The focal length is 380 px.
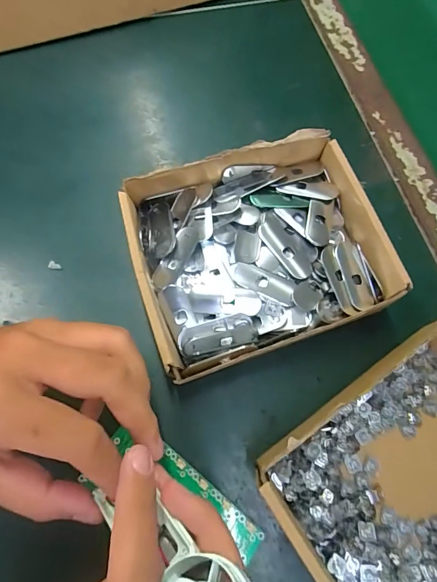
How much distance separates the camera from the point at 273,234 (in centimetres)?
27.7

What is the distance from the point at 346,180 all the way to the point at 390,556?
0.240 meters

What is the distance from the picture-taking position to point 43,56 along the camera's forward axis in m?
0.357

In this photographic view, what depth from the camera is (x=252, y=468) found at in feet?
0.873

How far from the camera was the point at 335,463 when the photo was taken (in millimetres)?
257

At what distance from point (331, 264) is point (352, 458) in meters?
0.129

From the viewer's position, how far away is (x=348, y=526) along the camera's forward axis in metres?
0.247

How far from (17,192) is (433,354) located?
354mm

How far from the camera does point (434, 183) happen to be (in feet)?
1.056

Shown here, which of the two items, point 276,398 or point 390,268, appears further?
point 276,398

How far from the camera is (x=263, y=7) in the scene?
38.5 cm

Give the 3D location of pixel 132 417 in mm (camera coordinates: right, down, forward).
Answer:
(-39, 56, 182)

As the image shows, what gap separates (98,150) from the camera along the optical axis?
1.090 ft

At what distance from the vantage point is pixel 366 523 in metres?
0.248

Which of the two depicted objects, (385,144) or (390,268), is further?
(385,144)

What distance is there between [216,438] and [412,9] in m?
0.611

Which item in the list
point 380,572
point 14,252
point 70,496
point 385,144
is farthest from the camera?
point 385,144

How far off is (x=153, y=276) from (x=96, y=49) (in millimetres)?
263

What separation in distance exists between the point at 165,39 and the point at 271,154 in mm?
204

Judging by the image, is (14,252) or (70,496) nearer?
(70,496)

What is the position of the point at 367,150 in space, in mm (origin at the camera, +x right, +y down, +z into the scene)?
(140, -132, 335)

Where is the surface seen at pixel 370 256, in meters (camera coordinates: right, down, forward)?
(0.110, -0.026, 0.265)

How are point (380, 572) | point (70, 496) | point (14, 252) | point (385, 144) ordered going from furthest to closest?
point (385, 144) → point (14, 252) → point (380, 572) → point (70, 496)
